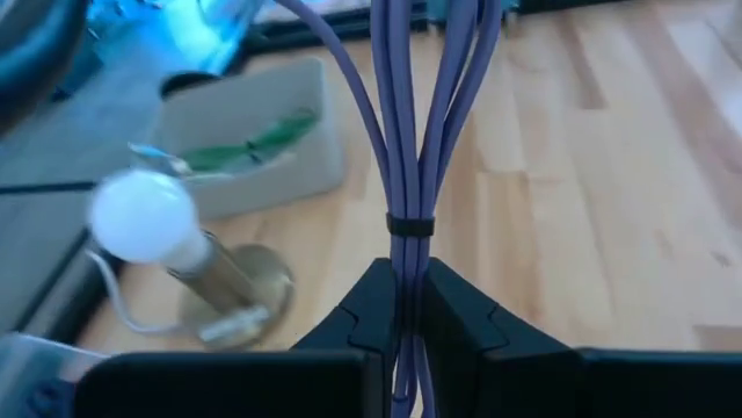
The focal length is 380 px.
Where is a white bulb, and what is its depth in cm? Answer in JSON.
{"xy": [143, 218], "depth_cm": 22.0}
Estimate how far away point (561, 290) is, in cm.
27.4
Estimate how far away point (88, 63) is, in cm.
286.3
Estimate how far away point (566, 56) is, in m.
0.437
